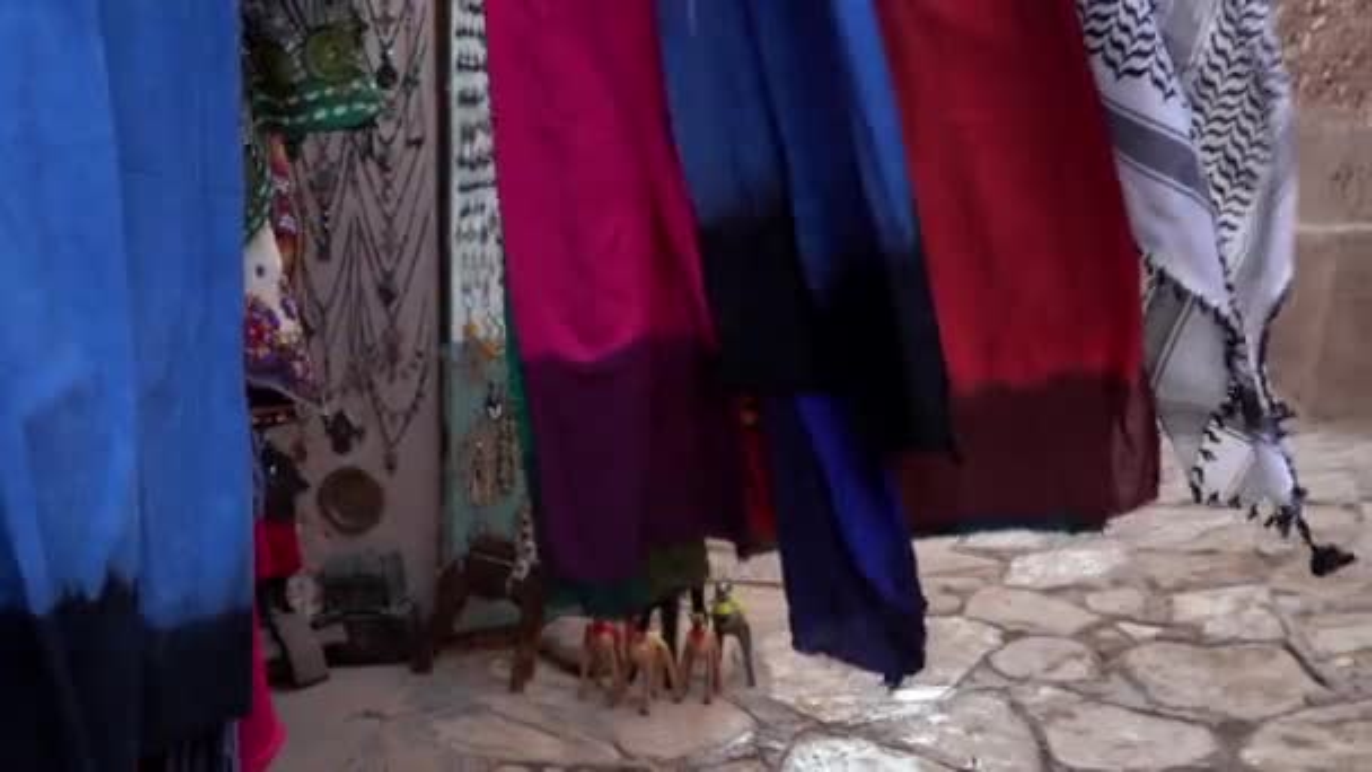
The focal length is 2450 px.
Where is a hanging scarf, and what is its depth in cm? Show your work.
Pixel: (842, 545)
Endpoints: (795, 400), (887, 682)
Size in pixels = sqrt((887 - 795)**2 + (682 - 400)**2) = 297 px
Physical size ~ 48.0 cm
Depth = focal length * physical size / size in pixels = 2450 * 48.0 / 297 = 396.0 cm
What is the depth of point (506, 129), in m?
3.952
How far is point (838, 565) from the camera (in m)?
3.969
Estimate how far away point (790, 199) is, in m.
3.862
